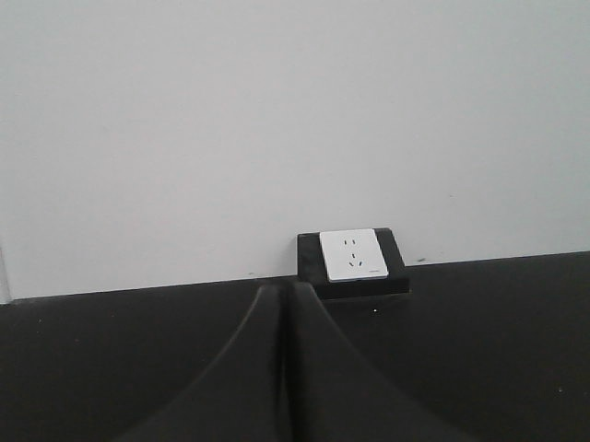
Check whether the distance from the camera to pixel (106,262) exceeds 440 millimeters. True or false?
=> True
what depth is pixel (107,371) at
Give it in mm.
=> ~489 millimeters
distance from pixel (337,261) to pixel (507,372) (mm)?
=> ~256 millimeters
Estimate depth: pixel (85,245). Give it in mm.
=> ~670 millimeters
